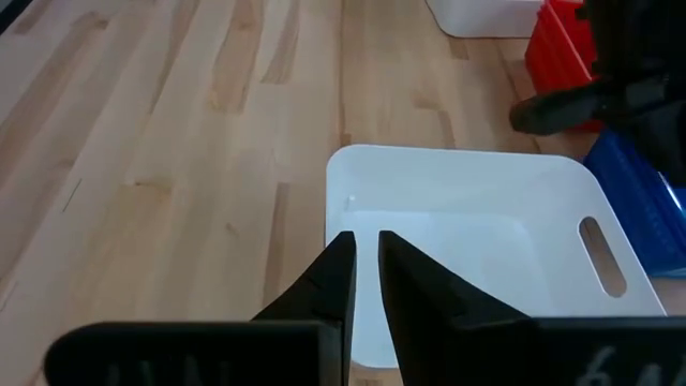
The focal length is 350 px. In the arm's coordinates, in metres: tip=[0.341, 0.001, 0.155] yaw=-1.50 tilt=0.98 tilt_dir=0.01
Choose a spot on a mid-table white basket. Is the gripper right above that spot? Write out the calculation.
Mid-table white basket: at (473, 247)
Where the gripper would land: (337, 350)
Error right in the picture: about 0.114 m
Error up in the picture: about 0.082 m
Picture right, in the arm's axes = (cos(yaw), sin(yaw)) = (cos(-1.50), sin(-1.50)) = (0.071, -0.997)
Picture up, in the arm's axes = (-sin(yaw), cos(yaw)) = (0.997, 0.071)
Move = error right * picture right + error up * picture up = 0.114 * (0.071, -0.997) + 0.082 * (0.997, 0.071) = (0.090, -0.108) m
New position = tip + move = (0.341, 0.001) + (0.090, -0.108) = (0.431, -0.107) m
Distance to move = sqrt(0.090^2 + (-0.108)^2) = 0.141 m
Lined up (within 0.02 m)? 0.141 >= 0.02, so no
